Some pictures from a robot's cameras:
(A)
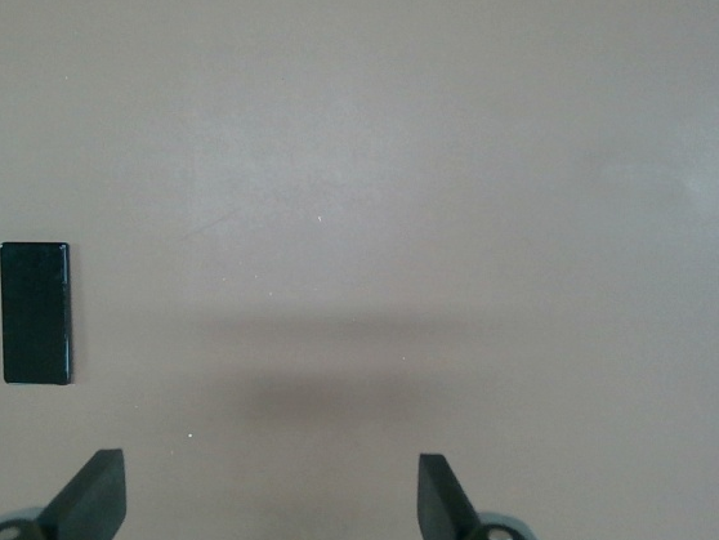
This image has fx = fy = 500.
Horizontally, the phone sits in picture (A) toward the left.
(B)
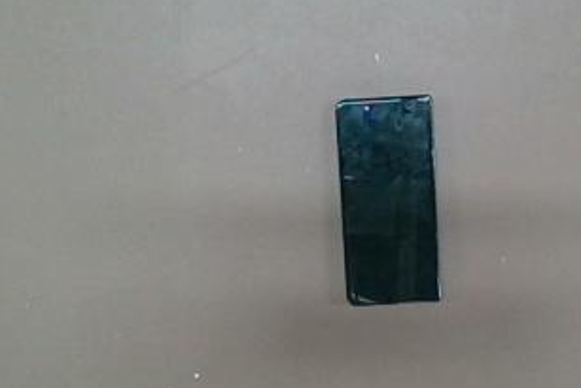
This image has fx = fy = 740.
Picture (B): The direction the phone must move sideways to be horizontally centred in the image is left.
